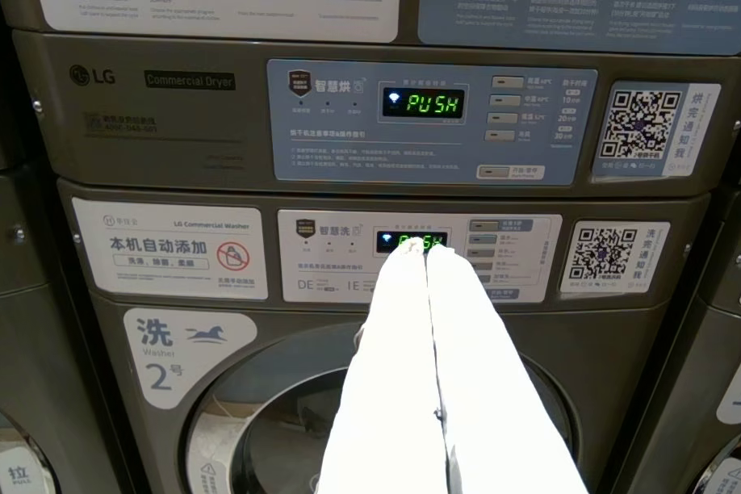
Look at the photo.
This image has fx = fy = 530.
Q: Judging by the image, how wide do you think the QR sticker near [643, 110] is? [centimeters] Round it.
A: 6 centimeters
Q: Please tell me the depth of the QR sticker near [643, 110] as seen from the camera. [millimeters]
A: 471 millimeters
